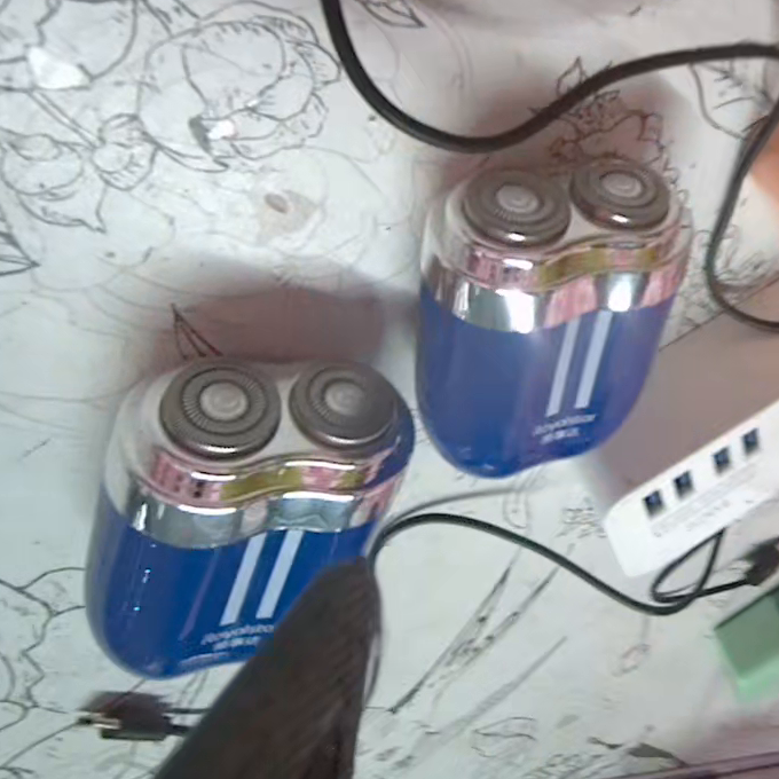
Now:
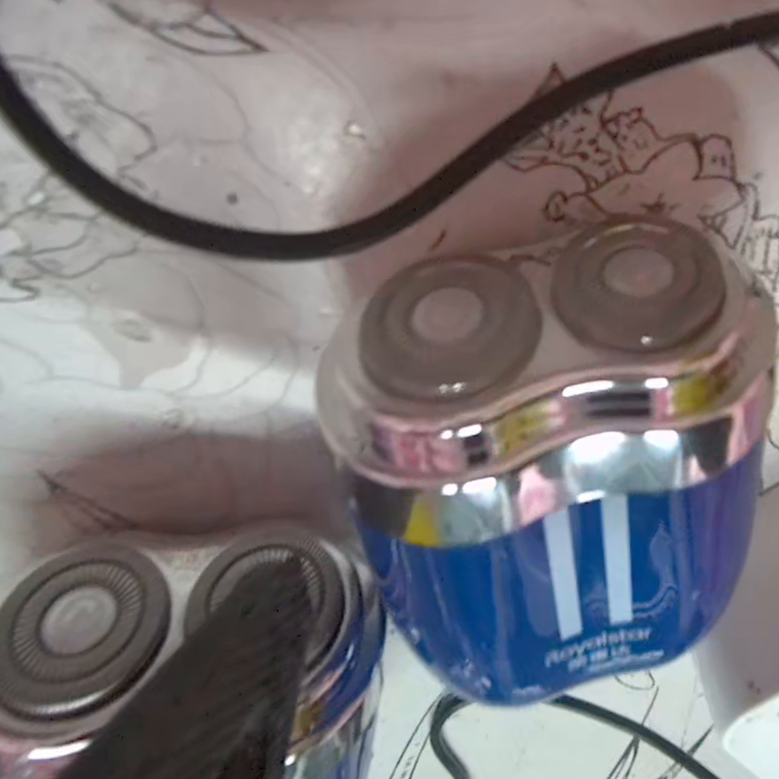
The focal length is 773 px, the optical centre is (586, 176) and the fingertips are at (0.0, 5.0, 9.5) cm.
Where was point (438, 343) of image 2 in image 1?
[513, 212]
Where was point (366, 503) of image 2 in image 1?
[454, 306]
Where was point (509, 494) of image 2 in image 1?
[543, 305]
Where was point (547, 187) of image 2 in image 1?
[556, 134]
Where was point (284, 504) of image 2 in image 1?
[331, 348]
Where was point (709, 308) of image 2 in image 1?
[662, 209]
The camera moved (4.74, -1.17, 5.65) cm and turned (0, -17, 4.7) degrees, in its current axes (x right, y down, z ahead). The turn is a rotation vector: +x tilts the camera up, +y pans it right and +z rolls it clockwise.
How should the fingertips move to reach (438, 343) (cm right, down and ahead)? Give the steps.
In image 1: (513, 212)
Lens distortion: small
With the camera's turn undone = (513, 212) rotated by (0, 17, -4.7) degrees = (748, 209)
Parallax in x = 748 − 438 = 310 px
Pixels from centre = 748 − 586 = 162 px
Depth = (focal length × move right − pixels from centre × move ahead) ÷ parallax = (773 × 4.74 − 162 × 5.65) ÷ 310 = (3664.02 − 915.3) ÷ 310 = 2748.72 ÷ 310 = 8.9 cm
Right of the camera = (x − centre x) × depth ÷ focal length = (438 − 586) × 8.9 ÷ 773 = -1.7 cm
Down from the camera = (y − centre y) × depth ÷ focal length = (343 − 176) × 8.9 ÷ 773 = 1.9 cm
Offset = (right, down, depth) − fingertips = (-1.7, 1.9, 8.9) − (0.0, 5.0, 9.5) = (-1.7, -3.1, -0.6) cm
Would the fingertips close on that exact spot? no
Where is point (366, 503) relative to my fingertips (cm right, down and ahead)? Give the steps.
In image 1: (454, 306)
Lens distortion: small
With the camera's turn undone = (454, 306) rotated by (0, 17, -4.7) degrees = (696, 306)
Parallax in x = 696 − 366 = 330 px
Pixels from centre = 696 − 586 = 110 px
Depth = (focal length × move right − pixels from centre × move ahead) ÷ parallax = (773 × 4.74 − 110 × 5.65) ÷ 330 = (3664.02 − 621.5) ÷ 330 = 3042.52 ÷ 330 = 9.2 cm
Right of the camera ≈ -2.6 cm
Down from the camera ≈ 3.7 cm
Offset = (right, down, depth) − fingertips = (-2.6, 3.7, 9.2) − (0.0, 5.0, 9.5) = (-2.6, -1.3, -0.3) cm
Would the fingertips close on that exact spot? maybe
